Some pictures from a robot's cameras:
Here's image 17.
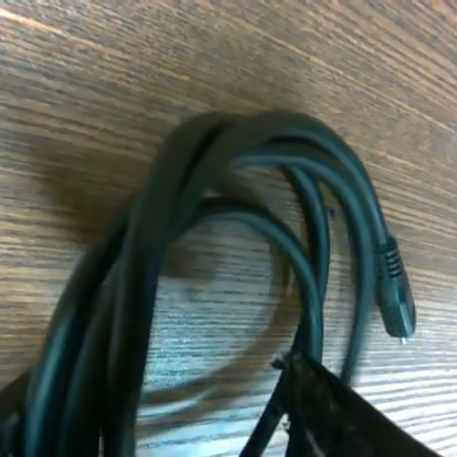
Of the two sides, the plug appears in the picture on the right.
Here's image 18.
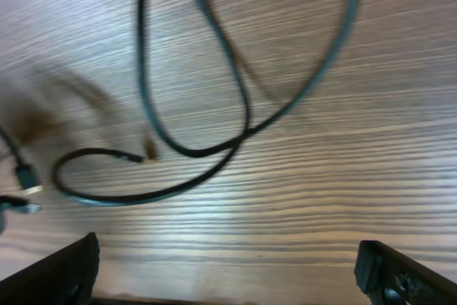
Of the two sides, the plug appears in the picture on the left.
